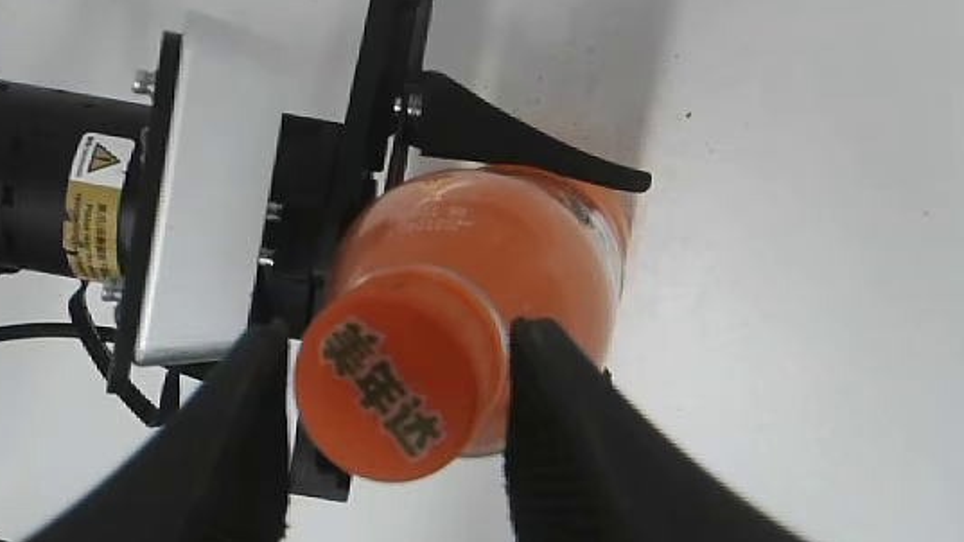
do i go right to grab the yellow warning sticker at pixel (x=96, y=157)?
no
How far must the jaws travel forward to reach the level of the yellow warning sticker at pixel (x=96, y=157)? Round it.
13 centimeters
Depth to the orange cap at pixel (x=399, y=372), please. Round it.
13 centimeters
